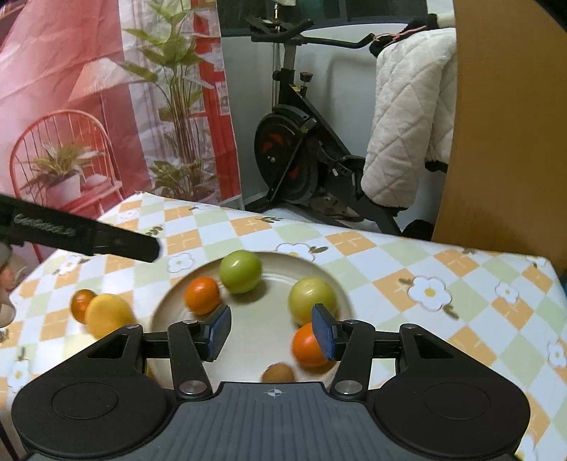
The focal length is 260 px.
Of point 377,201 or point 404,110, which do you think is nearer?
point 404,110

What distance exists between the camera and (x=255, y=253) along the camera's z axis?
0.310m

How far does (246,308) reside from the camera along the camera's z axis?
0.272m

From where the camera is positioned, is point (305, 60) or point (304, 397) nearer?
point (304, 397)

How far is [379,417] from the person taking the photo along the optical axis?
0.044m

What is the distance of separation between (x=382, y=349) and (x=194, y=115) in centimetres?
104.4

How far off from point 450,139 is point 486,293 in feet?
1.423

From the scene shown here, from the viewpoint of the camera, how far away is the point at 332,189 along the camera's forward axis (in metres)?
1.133

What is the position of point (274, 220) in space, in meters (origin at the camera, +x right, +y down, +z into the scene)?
(0.004, -0.043, 0.426)

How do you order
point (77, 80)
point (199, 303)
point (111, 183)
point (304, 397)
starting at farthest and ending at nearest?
point (111, 183), point (77, 80), point (199, 303), point (304, 397)

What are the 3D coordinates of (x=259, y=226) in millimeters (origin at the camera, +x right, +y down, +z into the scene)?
(-20, -33, 412)

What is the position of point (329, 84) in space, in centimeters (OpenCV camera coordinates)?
(28.9, -82.6, 113.1)

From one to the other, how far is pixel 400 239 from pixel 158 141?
89.0cm

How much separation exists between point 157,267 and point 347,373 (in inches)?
13.47

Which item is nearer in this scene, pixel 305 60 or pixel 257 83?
pixel 305 60

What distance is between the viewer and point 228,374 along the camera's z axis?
0.699 feet

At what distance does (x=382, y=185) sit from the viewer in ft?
2.095

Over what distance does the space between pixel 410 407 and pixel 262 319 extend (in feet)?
0.729

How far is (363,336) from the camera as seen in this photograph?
0.277ft

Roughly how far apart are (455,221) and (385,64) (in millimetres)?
465

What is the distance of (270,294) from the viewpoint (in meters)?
0.284

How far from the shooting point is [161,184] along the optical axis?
957 millimetres

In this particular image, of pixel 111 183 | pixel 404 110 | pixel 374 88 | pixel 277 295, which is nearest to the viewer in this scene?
pixel 277 295
